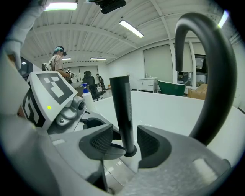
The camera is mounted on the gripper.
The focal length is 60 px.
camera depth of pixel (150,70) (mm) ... 3077
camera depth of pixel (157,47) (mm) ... 2356
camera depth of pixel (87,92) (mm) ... 318
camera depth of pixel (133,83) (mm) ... 4053
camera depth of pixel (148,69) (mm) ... 3115
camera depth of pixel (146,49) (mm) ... 2732
